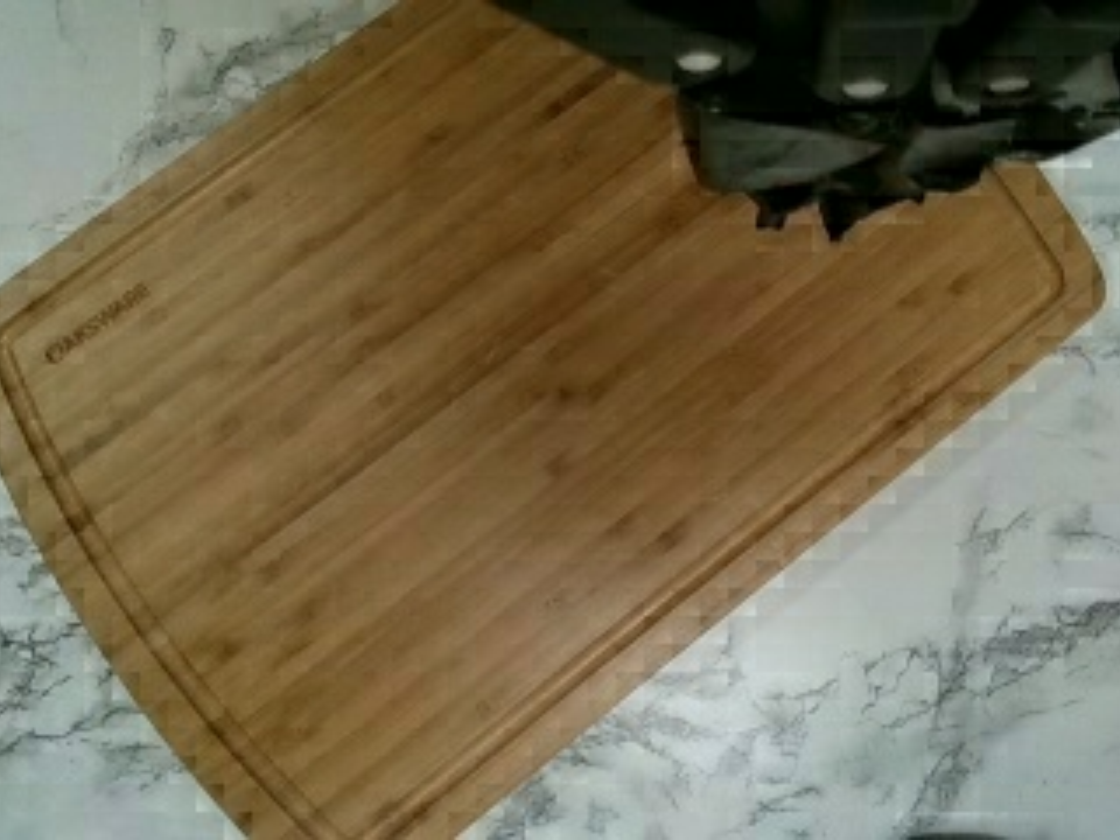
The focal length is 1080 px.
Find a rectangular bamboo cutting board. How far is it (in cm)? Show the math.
Location: (470, 435)
Endpoints: (299, 73), (727, 614)
Size in pixels = √((727 - 299)² + (614 - 73)²) = 690 px
Physical size ≈ 29.7 cm
Depth = focal length · physical size / size in pixels = 1080 · 29.7 / 690 = 46.5 cm
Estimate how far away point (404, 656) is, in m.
0.426
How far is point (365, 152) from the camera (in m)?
0.466
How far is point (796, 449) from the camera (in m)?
0.435
